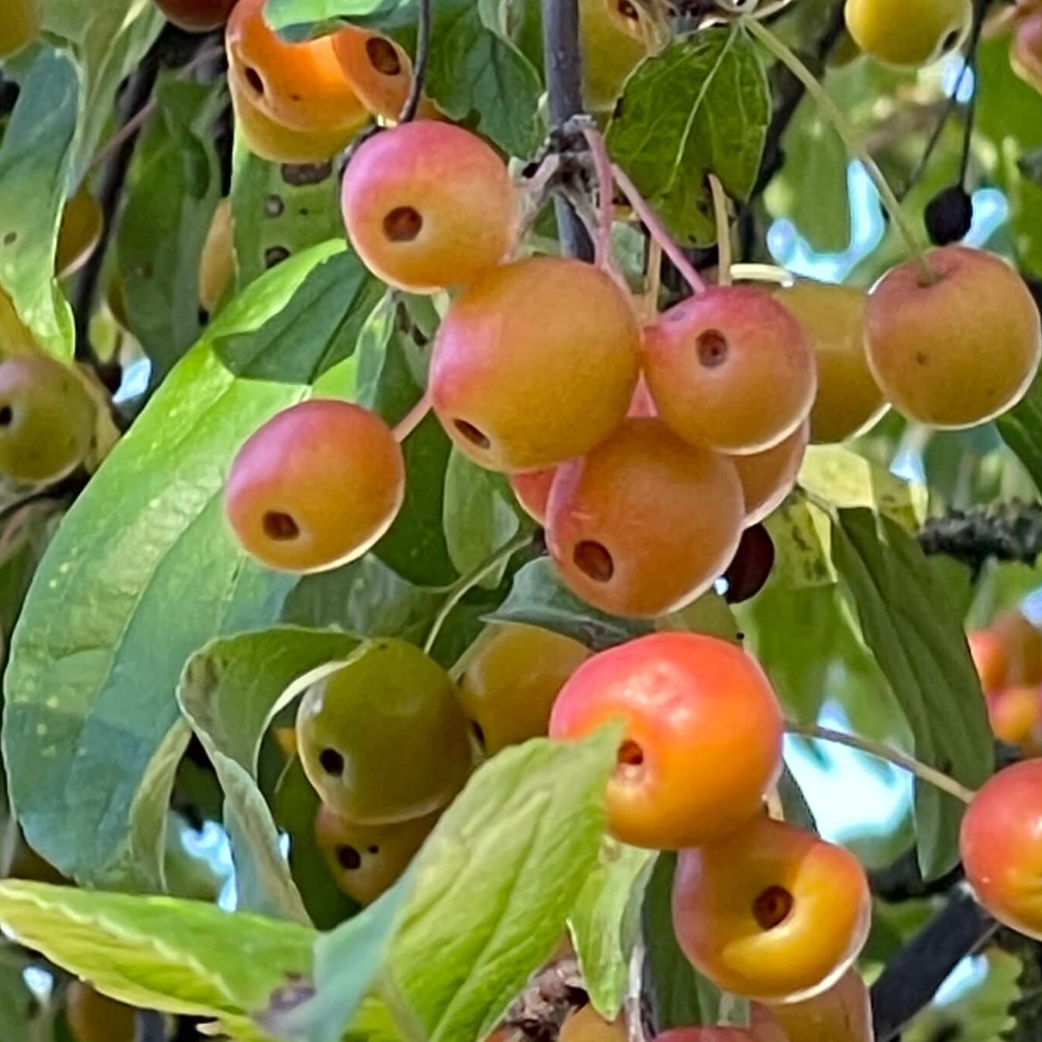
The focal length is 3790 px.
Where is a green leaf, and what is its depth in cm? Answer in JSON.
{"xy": [137, 606], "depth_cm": 39.2}
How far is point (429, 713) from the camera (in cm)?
35.4
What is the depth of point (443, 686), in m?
0.356
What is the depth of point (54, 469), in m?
0.487
